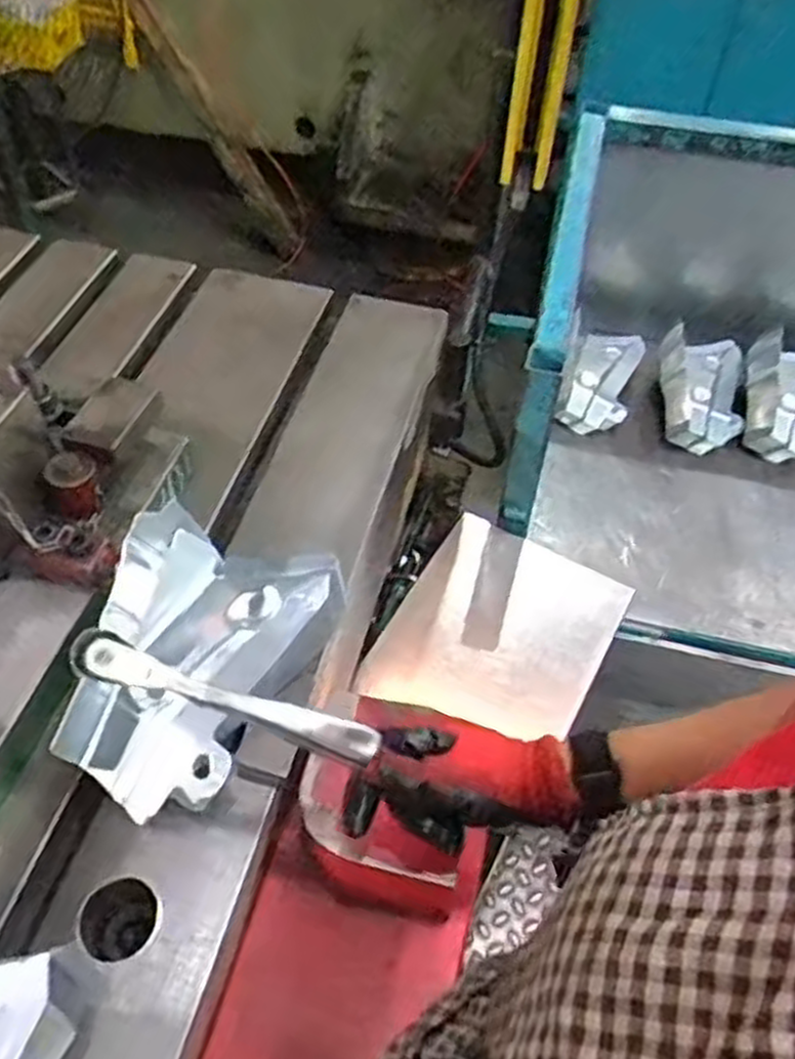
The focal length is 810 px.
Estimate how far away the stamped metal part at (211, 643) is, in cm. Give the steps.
Edges: (238, 558), (142, 824)
Physical size parallel to the image plane ≈ 20.8 cm
Size in the image = sqrt((238 - 142)^2 + (824 - 558)^2) = 283 px
Depth = focal length * physical size / size in the image = 810 * 20.8 / 283 = 59.5 cm
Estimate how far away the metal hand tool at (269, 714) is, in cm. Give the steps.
Edges: (72, 648), (380, 749)
Physical size parallel to the image plane ≈ 17.7 cm
Size in the image = sqrt((380 - 72)^2 + (749 - 648)^2) = 324 px
Depth = focal length * physical size / size in the image = 810 * 17.7 / 324 = 44.2 cm
